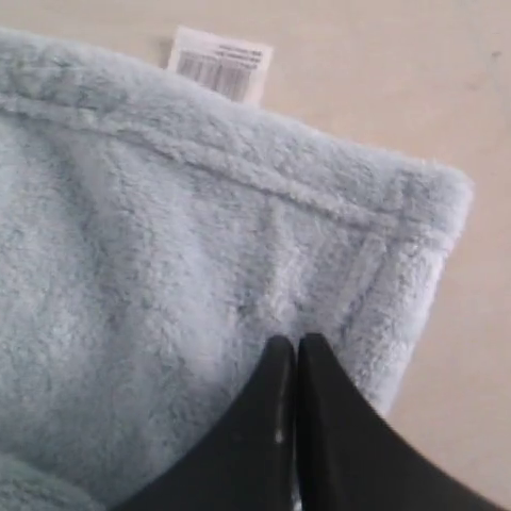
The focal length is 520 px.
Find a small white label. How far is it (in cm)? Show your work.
Location: (221, 62)
Opposite edges: (171, 53), (266, 76)
Apparent span = √((266 − 171)² + (76 − 53)²) = 98 px
Real span ≈ 3.0 cm
Depth = focal length × real span ÷ apparent span = 520 × 3.0 ÷ 98 = 15.9 cm
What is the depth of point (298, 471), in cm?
9.8
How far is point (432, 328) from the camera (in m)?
0.14
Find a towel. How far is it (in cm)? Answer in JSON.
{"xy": [150, 266], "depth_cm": 13.6}
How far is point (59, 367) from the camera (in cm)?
13.5
